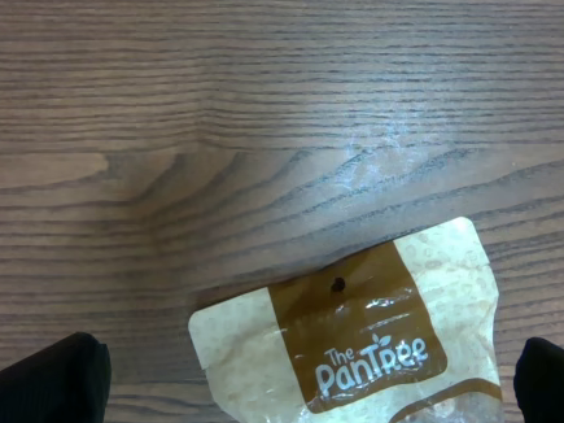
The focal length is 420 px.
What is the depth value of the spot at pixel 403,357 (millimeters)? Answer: Roughly 195 millimeters.
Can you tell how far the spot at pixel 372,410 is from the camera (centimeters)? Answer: Somewhere near 20.0 centimeters.
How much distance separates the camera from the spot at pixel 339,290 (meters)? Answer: Approximately 0.210 meters.
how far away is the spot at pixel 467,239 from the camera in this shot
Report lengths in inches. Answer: Approximately 8.6 inches.
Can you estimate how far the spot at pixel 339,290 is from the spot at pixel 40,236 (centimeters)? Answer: 15.6 centimeters or so.
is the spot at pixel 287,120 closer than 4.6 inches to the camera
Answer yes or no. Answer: no
